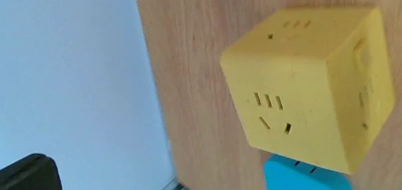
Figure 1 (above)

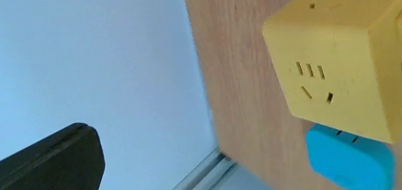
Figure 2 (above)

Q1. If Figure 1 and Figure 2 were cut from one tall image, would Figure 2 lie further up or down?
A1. down

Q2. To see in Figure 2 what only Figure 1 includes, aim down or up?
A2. up

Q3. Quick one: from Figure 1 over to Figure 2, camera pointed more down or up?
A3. down

